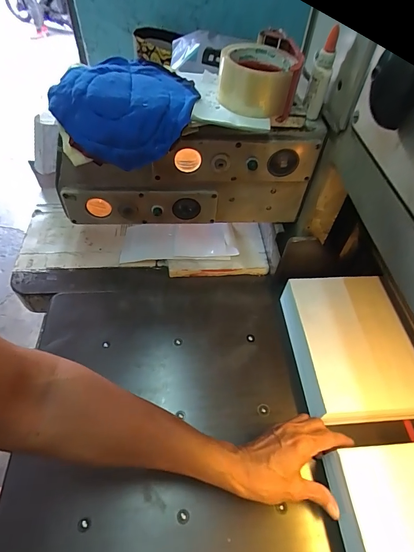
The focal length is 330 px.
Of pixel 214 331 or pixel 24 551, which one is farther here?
pixel 214 331

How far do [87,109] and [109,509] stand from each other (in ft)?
1.580

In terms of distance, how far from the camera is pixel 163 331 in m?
0.545

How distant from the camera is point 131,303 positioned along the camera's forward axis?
0.568 metres

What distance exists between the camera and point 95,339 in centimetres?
52.6

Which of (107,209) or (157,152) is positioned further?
(107,209)

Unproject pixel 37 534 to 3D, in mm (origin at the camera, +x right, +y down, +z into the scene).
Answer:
(-191, 291, 371)

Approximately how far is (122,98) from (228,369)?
40.1 centimetres

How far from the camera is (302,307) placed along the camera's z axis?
54.5 centimetres

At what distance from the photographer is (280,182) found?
19.81 inches

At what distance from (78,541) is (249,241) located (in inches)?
20.88

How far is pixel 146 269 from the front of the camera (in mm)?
629

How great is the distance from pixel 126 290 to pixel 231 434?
11.65 inches

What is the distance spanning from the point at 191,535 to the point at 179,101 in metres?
0.514

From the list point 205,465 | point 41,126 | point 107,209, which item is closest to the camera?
point 205,465

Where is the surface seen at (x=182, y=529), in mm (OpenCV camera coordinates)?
(-29, 300, 389)

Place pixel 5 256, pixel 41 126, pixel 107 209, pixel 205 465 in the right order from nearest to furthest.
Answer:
pixel 205 465, pixel 41 126, pixel 107 209, pixel 5 256

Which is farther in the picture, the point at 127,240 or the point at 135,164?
the point at 127,240

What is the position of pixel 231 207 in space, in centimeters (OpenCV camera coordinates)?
(4.0, -11.3, 54.2)

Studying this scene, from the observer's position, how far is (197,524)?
39.3 cm

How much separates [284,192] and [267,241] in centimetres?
13.8

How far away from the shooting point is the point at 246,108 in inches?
15.64

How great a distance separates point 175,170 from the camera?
1.544ft
